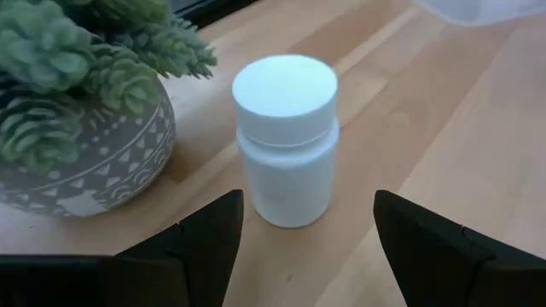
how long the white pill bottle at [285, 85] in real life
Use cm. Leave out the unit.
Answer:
7.7
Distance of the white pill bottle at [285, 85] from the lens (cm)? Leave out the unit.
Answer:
9.6
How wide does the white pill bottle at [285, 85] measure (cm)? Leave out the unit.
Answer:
3.8
